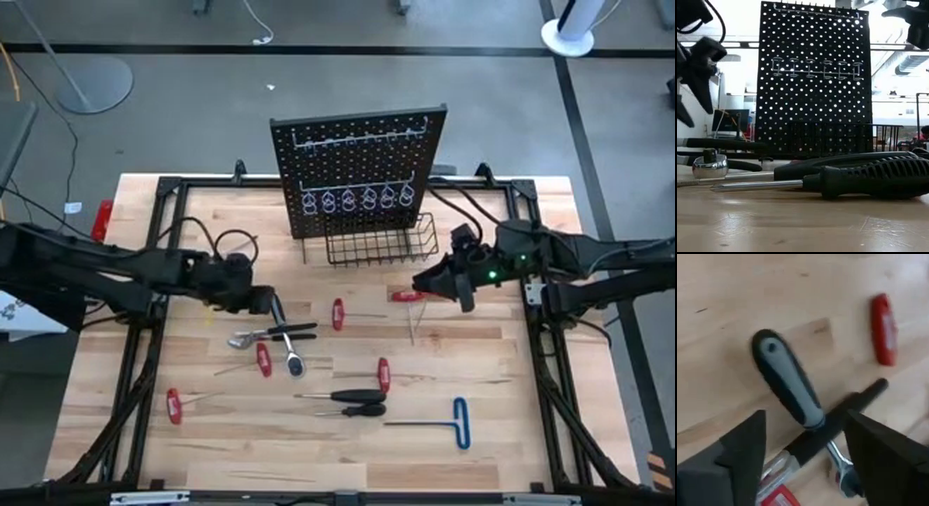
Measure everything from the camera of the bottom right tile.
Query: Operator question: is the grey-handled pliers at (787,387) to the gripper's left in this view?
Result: yes
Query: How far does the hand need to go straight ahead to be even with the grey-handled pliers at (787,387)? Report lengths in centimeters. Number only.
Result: 4.0
